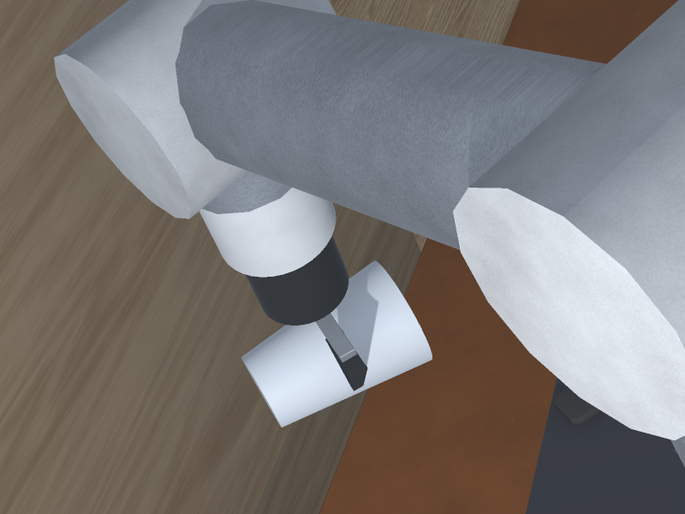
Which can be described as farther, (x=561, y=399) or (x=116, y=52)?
(x=561, y=399)

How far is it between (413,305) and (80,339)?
28.7 centimetres

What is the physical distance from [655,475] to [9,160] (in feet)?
1.825

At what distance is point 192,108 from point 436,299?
549 millimetres

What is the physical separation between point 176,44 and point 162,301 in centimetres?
64.9

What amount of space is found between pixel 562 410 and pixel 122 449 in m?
0.423

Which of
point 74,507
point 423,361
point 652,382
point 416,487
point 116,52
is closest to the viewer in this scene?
point 652,382

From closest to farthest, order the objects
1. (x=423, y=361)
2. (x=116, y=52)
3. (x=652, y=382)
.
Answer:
(x=652, y=382)
(x=116, y=52)
(x=423, y=361)

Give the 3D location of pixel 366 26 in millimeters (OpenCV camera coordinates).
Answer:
(10, -101, 636)

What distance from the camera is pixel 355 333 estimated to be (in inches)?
37.29

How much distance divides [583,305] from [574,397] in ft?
2.086

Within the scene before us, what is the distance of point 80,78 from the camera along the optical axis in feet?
2.432

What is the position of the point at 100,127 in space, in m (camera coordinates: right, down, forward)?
(-0.131, -0.070, 0.779)

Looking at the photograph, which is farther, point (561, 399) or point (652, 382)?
point (561, 399)

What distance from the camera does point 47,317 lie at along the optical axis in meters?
1.198

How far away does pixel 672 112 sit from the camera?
45.0 cm

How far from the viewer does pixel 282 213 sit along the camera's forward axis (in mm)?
819

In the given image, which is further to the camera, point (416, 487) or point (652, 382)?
point (416, 487)

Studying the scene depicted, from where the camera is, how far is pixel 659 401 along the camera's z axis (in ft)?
1.546

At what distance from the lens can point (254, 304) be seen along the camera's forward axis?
1497 millimetres

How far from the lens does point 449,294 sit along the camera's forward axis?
1220mm

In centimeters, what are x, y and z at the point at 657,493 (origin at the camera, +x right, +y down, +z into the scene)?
(22.2, 16.6, 101.5)

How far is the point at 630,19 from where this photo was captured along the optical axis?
1396mm
